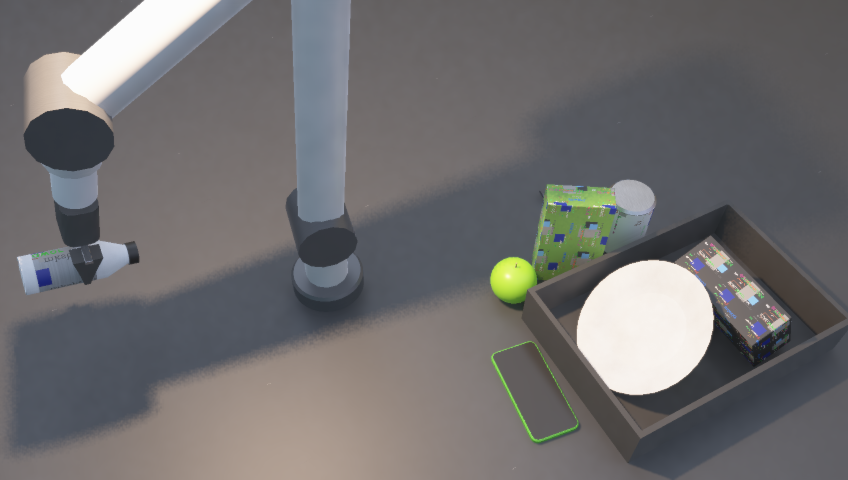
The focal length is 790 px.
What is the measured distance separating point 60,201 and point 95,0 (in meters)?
0.973

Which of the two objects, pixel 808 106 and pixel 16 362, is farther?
pixel 808 106

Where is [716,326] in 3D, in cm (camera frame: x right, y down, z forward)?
(43.9, 13.0, 118.1)

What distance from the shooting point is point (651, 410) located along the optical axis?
1.091 meters

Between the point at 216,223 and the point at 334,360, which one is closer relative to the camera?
the point at 334,360

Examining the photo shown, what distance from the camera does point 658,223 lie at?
1.313m

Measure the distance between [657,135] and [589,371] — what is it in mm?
584

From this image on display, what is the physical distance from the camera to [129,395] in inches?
43.19

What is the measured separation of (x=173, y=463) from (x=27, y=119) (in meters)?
0.495

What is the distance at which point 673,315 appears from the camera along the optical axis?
110.6cm

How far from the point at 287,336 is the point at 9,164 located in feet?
2.065

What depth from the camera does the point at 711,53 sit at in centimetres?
160.6

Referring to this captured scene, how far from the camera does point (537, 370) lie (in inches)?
44.20

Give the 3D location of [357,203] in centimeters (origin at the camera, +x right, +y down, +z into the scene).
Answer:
(-11.2, -6.2, 133.1)

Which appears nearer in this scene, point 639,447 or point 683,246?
point 639,447

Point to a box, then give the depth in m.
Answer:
(738, 302), 1.083 m

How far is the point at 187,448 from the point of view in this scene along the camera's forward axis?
104.9 centimetres

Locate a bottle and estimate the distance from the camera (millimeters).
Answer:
[63, 271], 994 millimeters

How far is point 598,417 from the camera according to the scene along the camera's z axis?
107.3cm
